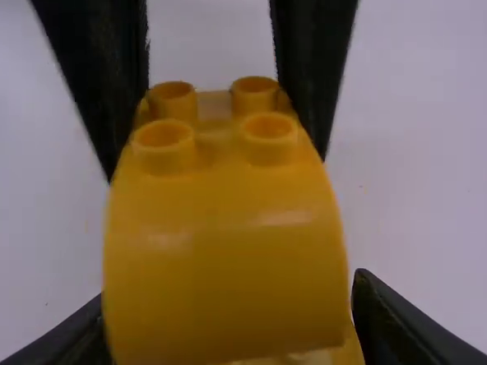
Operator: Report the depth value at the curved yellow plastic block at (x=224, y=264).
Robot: I'd say 4.6 centimeters.
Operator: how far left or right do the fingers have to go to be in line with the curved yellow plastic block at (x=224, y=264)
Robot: I'd say 0.4 centimeters left.
